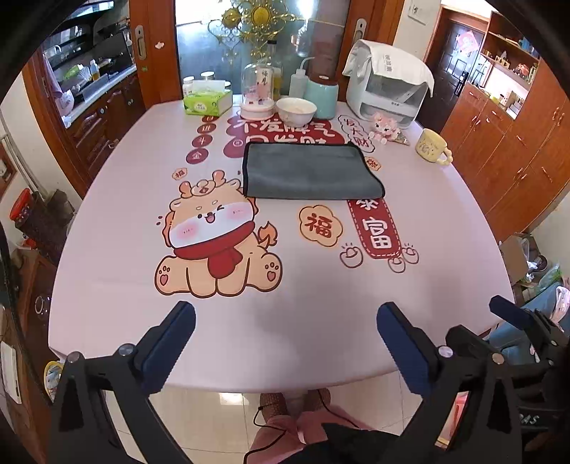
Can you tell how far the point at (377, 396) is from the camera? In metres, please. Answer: 0.838 m.
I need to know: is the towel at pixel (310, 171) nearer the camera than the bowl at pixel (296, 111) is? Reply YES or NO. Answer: YES.
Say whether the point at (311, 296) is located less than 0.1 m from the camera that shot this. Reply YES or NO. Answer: NO.
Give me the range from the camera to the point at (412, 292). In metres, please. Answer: 0.341 m.
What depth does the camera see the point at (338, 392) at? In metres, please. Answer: 0.847 m.
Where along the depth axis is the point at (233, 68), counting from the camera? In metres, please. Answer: 0.616 m.
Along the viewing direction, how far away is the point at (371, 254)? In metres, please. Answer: 0.374 m.
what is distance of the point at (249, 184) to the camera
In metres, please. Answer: 0.389 m.
